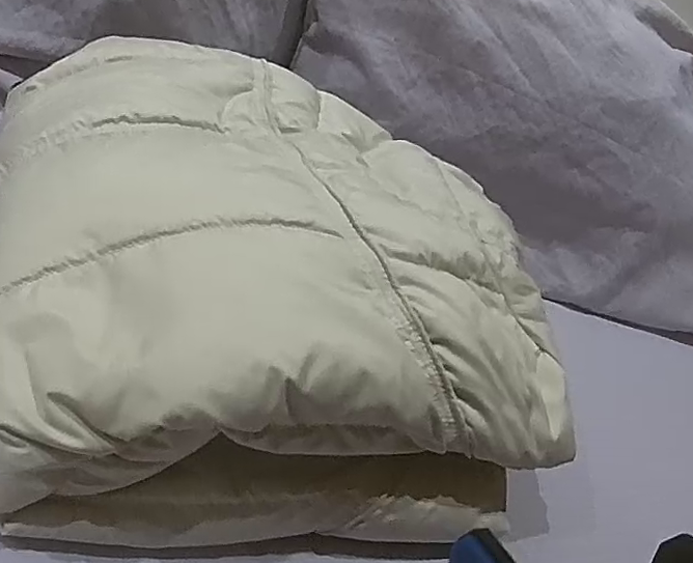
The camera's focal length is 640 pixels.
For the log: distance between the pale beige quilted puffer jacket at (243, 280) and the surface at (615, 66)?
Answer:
0.437 m
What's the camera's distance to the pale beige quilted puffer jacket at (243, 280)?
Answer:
0.230 m
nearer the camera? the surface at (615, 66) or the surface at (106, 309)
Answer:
the surface at (106, 309)
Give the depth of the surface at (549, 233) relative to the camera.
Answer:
0.553 m
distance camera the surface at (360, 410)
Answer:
0.228 m
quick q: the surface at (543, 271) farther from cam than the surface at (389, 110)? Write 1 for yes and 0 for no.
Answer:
1
